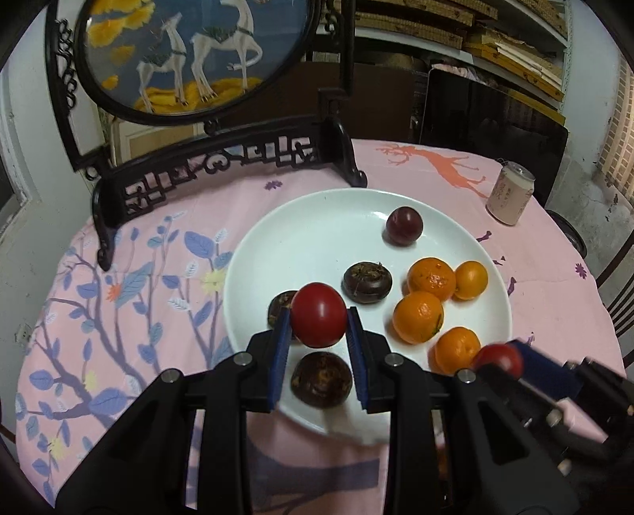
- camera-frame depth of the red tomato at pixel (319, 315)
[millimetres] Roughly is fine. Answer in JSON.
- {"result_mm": 107}
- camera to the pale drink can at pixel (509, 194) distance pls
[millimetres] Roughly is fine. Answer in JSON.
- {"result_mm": 274}
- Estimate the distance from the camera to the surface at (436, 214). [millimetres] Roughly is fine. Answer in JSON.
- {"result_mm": 257}
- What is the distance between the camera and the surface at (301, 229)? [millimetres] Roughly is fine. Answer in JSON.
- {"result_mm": 254}
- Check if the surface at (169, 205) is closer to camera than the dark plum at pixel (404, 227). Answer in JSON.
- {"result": false}
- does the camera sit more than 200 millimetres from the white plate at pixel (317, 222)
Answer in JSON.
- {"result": true}
